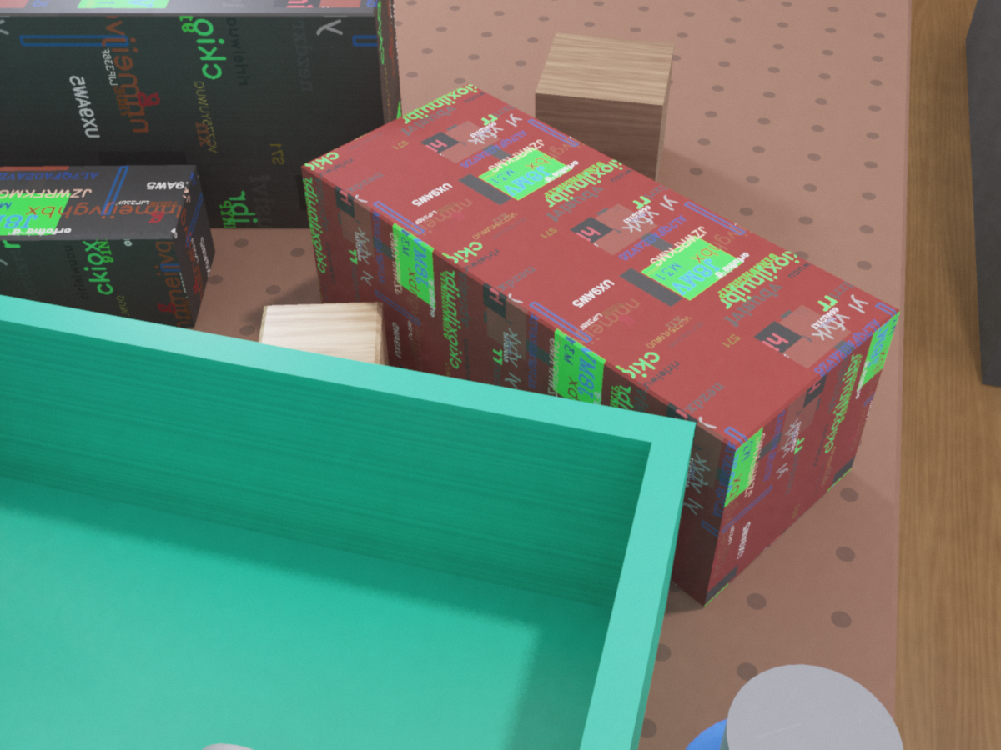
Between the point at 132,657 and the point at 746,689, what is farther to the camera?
the point at 132,657

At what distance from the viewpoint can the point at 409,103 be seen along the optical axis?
537 millimetres

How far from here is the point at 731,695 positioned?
31.2 centimetres

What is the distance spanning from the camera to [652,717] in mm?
308

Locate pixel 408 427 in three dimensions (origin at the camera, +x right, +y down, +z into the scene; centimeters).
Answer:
(-2.4, 1.4, 29.9)

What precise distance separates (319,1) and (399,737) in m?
0.256

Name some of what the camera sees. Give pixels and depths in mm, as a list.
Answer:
- box [605,307]: 324 mm

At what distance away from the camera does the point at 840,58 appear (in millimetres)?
565

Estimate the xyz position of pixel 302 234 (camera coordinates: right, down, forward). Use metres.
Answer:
(-0.080, -0.057, 0.464)

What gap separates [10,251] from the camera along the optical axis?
0.397 metres

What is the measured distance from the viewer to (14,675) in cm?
31.5

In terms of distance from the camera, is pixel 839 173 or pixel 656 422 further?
pixel 839 173

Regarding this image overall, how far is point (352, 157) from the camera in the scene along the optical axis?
1.247 feet

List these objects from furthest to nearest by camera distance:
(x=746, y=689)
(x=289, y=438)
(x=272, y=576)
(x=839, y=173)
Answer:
(x=839, y=173) > (x=272, y=576) > (x=289, y=438) > (x=746, y=689)

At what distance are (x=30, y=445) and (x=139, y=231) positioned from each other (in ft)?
0.285

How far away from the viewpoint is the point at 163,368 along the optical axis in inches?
12.14

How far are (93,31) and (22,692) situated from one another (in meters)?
0.230

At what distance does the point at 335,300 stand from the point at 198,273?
0.193 feet
